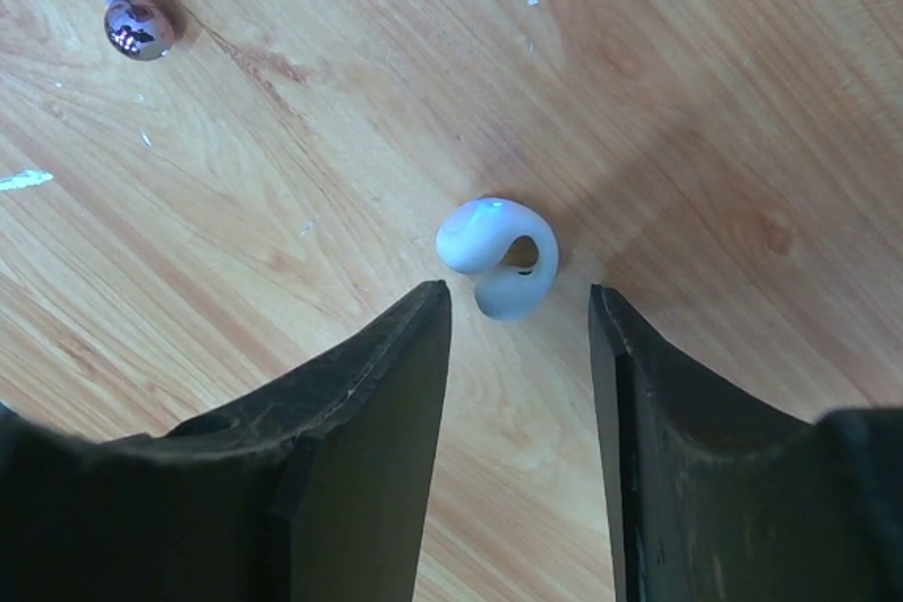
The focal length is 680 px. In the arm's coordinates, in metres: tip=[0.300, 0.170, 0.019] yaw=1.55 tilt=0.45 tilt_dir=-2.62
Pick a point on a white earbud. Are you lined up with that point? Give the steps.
White earbud: at (491, 221)
Going straight down, the gripper lands at: (520, 300)
Offset right in the picture ~ -0.004 m
Offset up in the picture ~ 0.020 m
Picture right, in the arm's axes = (cos(yaw), sin(yaw)) = (cos(1.55), sin(1.55)) = (0.021, 1.000)
Picture up, in the arm's axes = (-sin(yaw), cos(yaw)) = (-1.000, 0.021)
Move = offset right * picture right + offset up * picture up = -0.004 * (0.021, 1.000) + 0.020 * (-1.000, 0.021) = (-0.020, -0.004) m
Goal = tip + move = (0.300, 0.170) + (-0.020, -0.004) = (0.280, 0.166) m
Distance to move = sqrt((-0.020)**2 + (-0.004)**2) = 0.02040 m
Lined up (within 0.02 m)? 0.02040 >= 0.02, so no
